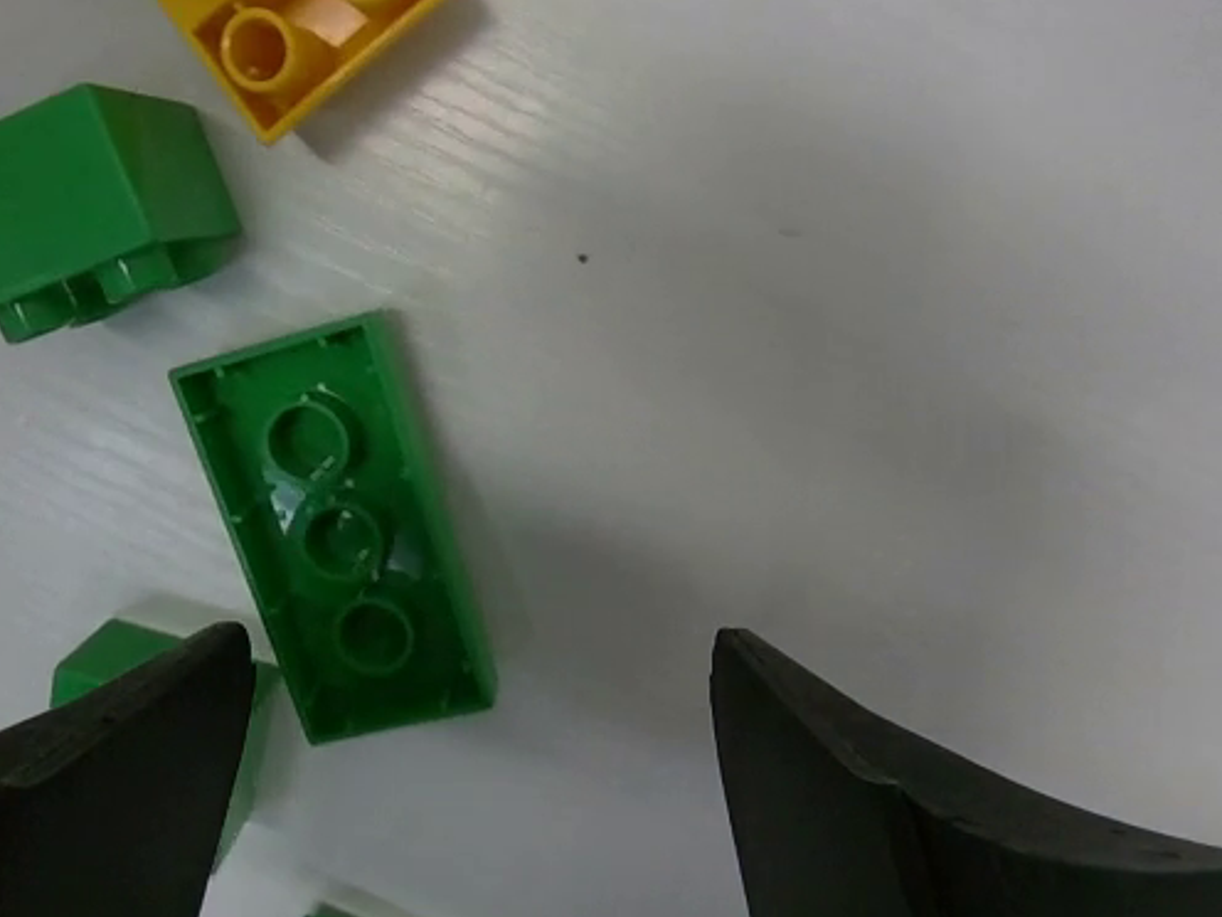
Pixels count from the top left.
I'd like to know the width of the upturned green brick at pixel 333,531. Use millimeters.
around 33 millimetres
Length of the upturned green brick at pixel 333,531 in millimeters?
around 62 millimetres
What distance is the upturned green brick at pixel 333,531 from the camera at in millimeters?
around 149 millimetres
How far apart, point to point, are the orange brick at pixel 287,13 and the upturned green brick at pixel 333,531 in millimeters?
around 71 millimetres
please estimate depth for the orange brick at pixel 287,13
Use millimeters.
around 120 millimetres
